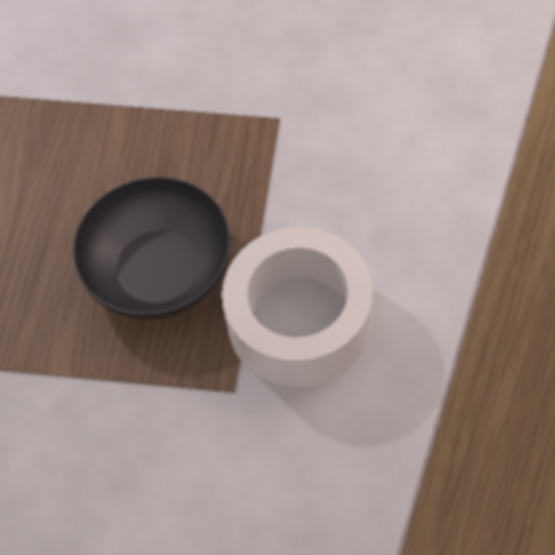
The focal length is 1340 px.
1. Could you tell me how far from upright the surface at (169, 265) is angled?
90 degrees
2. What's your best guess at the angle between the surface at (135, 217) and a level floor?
36 degrees
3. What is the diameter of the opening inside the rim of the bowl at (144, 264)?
12 centimetres
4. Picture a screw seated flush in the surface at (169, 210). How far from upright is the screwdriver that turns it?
38 degrees
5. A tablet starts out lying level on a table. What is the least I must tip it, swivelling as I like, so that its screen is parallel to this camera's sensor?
29 degrees
